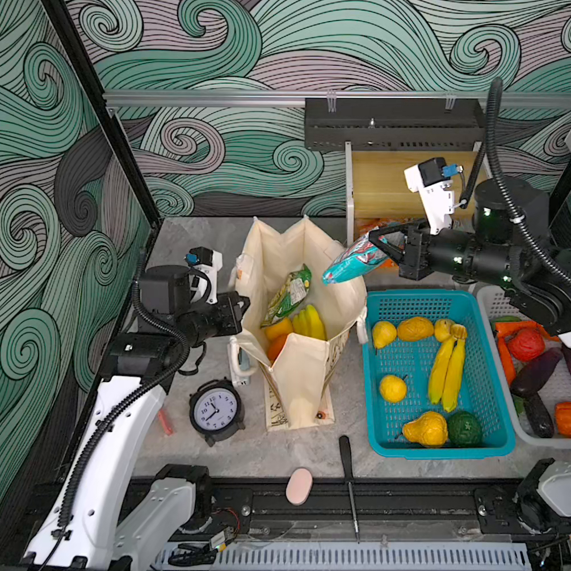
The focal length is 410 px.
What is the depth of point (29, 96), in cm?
76.9
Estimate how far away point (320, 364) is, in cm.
69.2
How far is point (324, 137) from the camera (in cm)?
89.8
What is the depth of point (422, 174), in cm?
51.4
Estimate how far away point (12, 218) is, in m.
0.729
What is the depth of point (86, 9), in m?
0.835
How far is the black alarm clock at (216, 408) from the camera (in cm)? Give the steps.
True size ≈ 10.8 cm
Opposite edges: (191, 422), (240, 395)
Size in the image = sqrt((240 - 191)^2 + (422 - 395)^2) = 56 px
Depth = focal length * true size / size in the image = 410 * 10.8 / 56 = 79.1 cm
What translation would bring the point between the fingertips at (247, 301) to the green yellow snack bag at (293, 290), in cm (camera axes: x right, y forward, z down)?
6.7, 18.8, -0.2
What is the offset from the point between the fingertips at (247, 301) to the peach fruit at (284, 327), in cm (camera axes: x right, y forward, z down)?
4.7, 17.6, 7.9
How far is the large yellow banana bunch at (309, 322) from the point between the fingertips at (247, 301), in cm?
20.9
